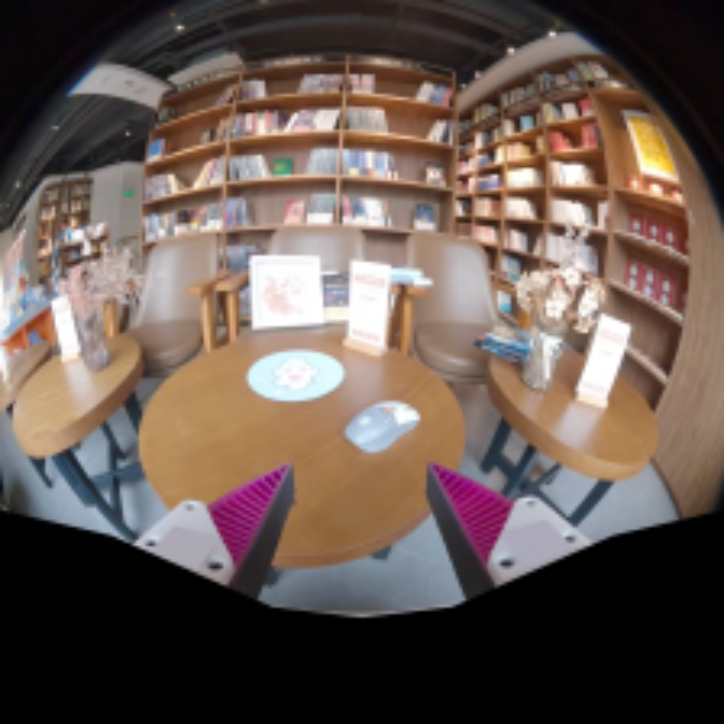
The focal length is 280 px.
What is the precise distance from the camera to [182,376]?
0.52 metres

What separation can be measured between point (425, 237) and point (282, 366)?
100.4 centimetres

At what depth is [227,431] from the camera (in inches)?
15.61

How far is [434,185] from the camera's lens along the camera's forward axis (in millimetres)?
1786

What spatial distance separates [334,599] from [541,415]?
693mm

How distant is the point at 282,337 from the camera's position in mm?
734

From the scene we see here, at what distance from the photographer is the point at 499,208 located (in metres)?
2.83

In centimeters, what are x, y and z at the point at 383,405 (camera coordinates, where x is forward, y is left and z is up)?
(44.6, -3.3, -7.1)

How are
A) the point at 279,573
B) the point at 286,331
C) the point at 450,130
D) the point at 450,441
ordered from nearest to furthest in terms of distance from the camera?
the point at 450,441 < the point at 279,573 < the point at 286,331 < the point at 450,130

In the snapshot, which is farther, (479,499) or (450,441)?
(450,441)

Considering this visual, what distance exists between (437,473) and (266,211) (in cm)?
241.5

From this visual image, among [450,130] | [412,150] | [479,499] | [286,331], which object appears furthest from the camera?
[412,150]

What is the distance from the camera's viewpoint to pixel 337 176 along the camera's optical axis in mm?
1683

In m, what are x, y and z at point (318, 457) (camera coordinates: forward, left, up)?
(0.375, 0.061, -0.134)

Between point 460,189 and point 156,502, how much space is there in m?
5.02

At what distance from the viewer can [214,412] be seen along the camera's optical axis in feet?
1.43

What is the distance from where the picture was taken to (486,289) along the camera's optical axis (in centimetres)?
129.4

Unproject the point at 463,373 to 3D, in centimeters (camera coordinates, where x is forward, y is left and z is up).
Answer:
(91.4, -34.2, -4.1)

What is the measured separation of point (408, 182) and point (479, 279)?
104.1cm

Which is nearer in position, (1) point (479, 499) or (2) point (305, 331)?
(1) point (479, 499)

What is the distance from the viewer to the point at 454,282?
1277 mm

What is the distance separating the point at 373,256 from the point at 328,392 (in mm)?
1984

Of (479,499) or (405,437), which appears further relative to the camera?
(405,437)
